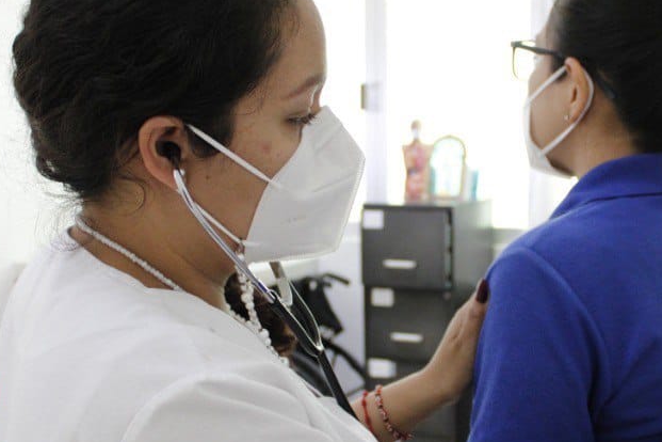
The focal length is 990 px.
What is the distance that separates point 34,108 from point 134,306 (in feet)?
0.63

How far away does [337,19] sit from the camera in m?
4.54

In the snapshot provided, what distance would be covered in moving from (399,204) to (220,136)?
3.00m

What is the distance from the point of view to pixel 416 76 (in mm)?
4382

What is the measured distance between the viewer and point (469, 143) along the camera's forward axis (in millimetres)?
4284

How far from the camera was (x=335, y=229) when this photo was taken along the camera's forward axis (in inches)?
37.5

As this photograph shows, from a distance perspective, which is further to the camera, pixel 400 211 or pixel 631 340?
pixel 400 211

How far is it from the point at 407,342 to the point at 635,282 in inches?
112

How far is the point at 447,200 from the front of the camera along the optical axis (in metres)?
3.97

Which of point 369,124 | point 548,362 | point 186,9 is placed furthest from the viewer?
point 369,124

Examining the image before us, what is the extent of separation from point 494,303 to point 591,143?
11.0 inches

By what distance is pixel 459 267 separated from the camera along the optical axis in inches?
149

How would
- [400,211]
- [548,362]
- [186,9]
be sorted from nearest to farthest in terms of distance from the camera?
1. [186,9]
2. [548,362]
3. [400,211]

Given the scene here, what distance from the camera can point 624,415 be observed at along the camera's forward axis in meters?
0.97

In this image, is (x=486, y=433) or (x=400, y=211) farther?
(x=400, y=211)

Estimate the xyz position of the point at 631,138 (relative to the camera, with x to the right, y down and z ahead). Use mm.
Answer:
(347, -96, 1123)

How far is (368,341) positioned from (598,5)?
2.83 metres

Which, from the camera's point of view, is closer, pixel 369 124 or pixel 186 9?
pixel 186 9

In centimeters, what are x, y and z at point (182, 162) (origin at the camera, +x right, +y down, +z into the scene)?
(-12, -5, 82)

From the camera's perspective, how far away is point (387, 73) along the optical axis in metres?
4.43

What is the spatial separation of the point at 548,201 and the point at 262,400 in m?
3.60

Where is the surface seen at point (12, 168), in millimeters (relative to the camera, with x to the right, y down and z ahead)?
(-1167, -188, 3822)

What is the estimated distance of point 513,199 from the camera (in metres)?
4.22
